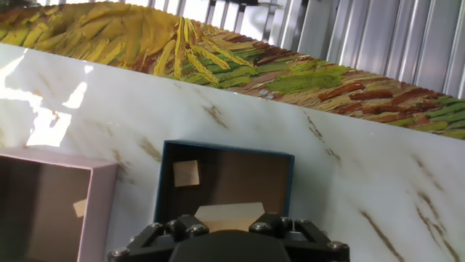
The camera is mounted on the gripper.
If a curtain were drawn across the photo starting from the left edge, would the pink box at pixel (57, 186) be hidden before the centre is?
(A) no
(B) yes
(B)
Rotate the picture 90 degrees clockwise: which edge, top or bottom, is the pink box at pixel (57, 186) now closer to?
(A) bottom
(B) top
(B)
